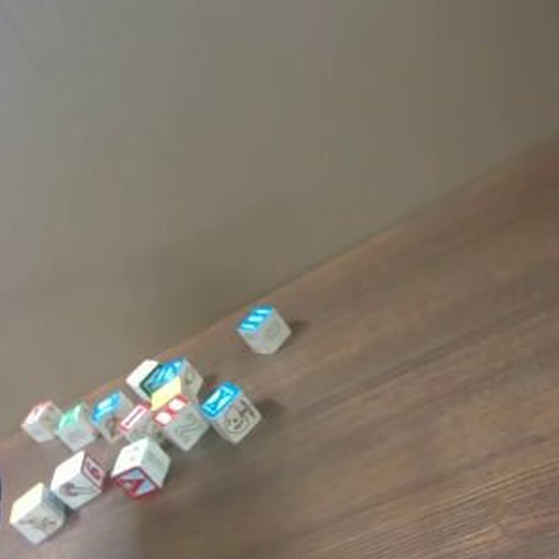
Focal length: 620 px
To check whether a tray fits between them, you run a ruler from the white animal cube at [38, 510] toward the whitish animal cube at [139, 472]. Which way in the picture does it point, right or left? right
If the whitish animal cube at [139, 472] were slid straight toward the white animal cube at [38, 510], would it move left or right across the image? left
